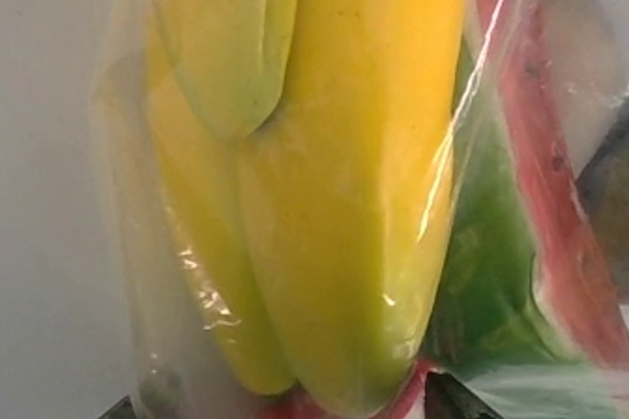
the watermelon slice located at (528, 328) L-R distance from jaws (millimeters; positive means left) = -41
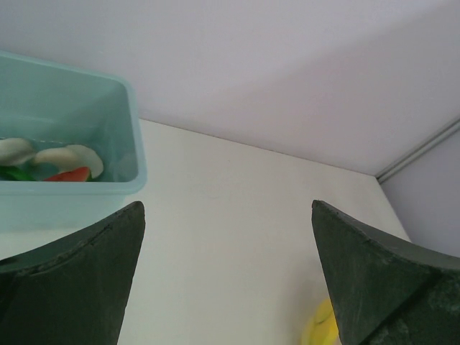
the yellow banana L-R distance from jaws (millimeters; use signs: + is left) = -145
